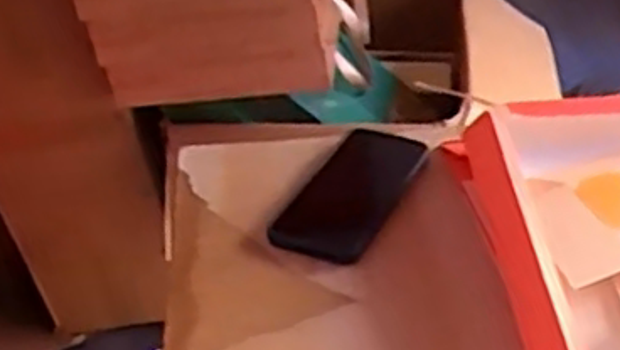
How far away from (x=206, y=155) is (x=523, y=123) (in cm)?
26.6

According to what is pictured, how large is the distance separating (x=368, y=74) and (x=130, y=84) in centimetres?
43.1

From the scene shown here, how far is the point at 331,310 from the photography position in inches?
27.81

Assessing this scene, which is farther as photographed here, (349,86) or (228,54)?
(349,86)

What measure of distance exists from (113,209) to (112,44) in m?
0.328

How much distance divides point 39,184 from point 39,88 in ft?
0.593

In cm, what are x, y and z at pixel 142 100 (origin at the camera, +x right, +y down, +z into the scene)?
(-23.7, -10.6, 142.6)

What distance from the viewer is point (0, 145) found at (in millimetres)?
1509

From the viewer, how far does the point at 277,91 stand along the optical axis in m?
1.427

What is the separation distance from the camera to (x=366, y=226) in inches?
30.38

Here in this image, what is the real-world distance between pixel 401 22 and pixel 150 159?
62.0 cm

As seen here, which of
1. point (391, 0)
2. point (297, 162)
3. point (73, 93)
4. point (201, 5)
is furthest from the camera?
point (391, 0)

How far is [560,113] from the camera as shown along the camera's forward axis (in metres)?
0.786

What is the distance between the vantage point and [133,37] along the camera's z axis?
1.317m

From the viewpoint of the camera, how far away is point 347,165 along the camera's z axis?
2.701ft

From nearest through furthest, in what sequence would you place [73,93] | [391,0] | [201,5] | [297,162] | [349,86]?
[297,162]
[201,5]
[73,93]
[349,86]
[391,0]

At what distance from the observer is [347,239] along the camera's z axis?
0.762 m

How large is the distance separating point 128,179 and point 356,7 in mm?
454

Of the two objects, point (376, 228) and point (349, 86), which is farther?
point (349, 86)

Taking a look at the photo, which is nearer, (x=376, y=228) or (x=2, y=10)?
(x=376, y=228)

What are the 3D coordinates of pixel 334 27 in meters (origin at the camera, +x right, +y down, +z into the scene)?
(0.038, -0.228, 1.547)

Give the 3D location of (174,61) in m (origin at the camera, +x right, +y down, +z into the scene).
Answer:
(-0.182, -0.153, 1.351)

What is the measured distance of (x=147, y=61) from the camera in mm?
1354
